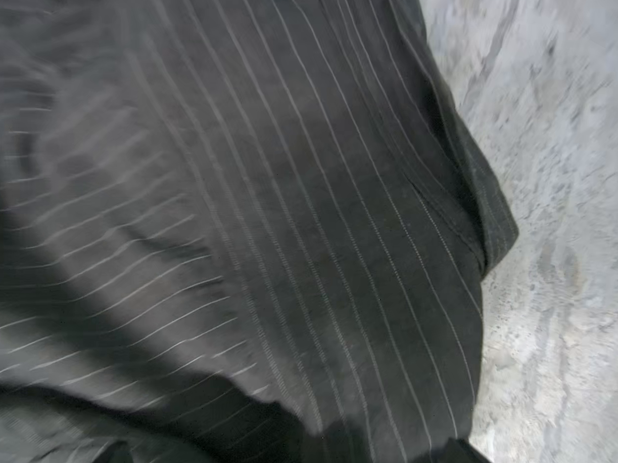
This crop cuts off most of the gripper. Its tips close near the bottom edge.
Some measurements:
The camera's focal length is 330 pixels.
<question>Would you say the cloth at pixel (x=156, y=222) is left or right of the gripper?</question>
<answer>left</answer>
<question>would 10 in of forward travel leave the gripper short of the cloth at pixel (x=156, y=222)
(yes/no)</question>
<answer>no</answer>
